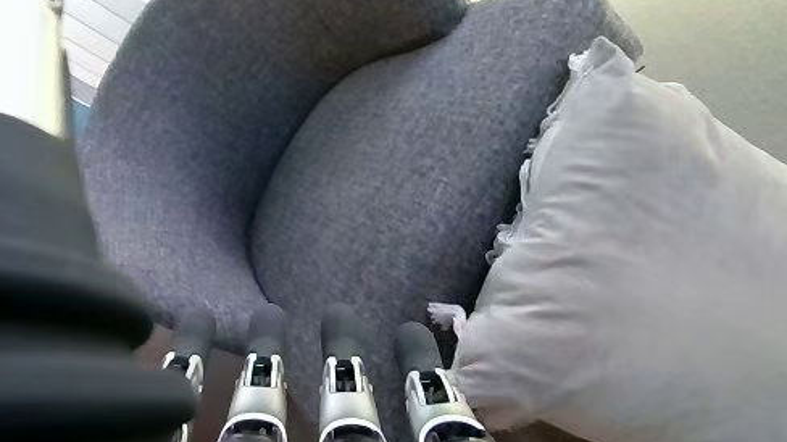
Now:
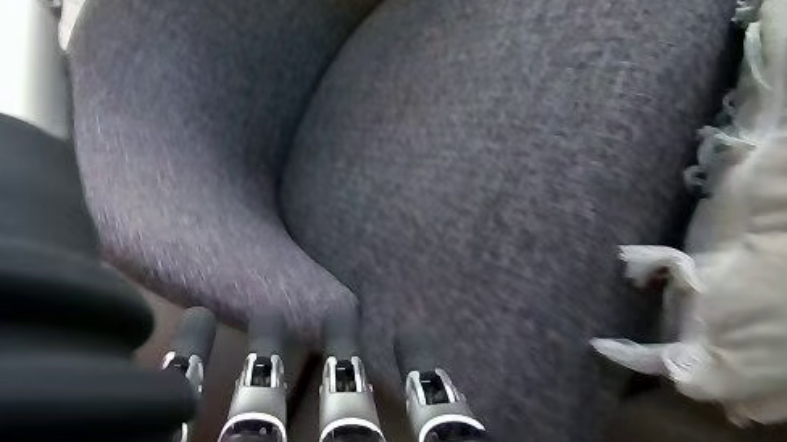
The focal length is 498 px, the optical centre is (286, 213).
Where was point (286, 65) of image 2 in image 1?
[263, 124]
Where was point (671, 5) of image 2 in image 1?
[477, 142]
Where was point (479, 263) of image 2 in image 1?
[344, 305]
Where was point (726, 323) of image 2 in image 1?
[463, 360]
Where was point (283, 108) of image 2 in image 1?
[259, 159]
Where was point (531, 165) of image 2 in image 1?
[383, 241]
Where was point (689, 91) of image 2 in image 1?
[486, 200]
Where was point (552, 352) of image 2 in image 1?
[375, 370]
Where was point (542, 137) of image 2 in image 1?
[392, 222]
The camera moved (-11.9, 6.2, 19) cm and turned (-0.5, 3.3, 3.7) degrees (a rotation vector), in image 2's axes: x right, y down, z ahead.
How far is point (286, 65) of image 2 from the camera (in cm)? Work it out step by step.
Same point in image 1: (263, 124)
Lens distortion: small
Corrected for the turn = (263, 124) rotated by (0.5, -3.3, -3.7) degrees = (228, 122)
Shift in x = 228 - 286 = -58 px
Pixels from centre = 228 - 286 = -58 px
Depth = (focal length * move right - pixels from centre * move ahead) / shift = (498 * (-11.9) - (-58) * 19) / (-58) = (-5926.2 - (-1102)) / (-58) = -4824.2 / (-58) = 83.2 cm
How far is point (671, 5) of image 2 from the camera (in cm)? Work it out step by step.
Same point in image 1: (477, 142)
Lens distortion: too large to triangulate
Estimated depth ≈ 39.9 cm
